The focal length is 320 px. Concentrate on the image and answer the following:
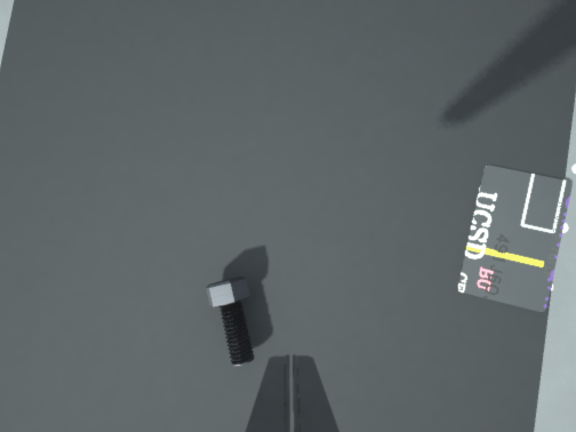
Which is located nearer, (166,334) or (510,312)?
(510,312)

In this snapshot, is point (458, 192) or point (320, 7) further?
point (320, 7)

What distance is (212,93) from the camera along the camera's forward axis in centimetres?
24.3

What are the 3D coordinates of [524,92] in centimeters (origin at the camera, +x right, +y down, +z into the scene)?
(15.7, -8.3, 21.6)

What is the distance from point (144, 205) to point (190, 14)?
151 mm

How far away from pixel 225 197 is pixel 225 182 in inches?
0.43

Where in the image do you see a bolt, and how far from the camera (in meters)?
[233, 317], 0.212 meters

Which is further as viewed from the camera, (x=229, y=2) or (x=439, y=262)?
(x=229, y=2)

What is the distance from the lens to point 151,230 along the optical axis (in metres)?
0.241

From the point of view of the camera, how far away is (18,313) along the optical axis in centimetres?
25.0

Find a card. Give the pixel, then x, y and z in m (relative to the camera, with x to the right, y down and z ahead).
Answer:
(514,238), at (0.147, 0.014, 0.210)

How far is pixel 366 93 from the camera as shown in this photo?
229 mm

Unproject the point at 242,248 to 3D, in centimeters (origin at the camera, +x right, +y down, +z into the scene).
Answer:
(-3.2, 2.3, 23.2)

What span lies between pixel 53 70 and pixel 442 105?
300 mm

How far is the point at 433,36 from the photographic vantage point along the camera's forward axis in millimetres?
226

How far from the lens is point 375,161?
225 millimetres

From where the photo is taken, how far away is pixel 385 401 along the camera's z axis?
213mm

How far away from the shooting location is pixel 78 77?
0.258 metres

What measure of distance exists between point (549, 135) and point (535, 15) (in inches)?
3.25
